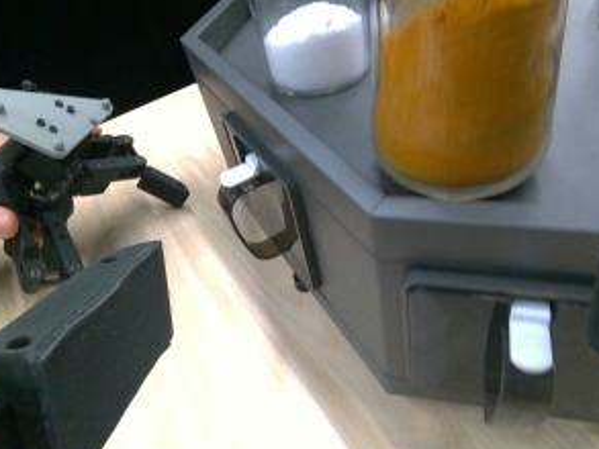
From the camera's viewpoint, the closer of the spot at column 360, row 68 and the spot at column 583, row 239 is the spot at column 583, row 239.
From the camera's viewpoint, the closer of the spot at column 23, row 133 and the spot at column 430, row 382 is the spot at column 430, row 382.
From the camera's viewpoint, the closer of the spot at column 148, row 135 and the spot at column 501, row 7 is the spot at column 501, row 7.
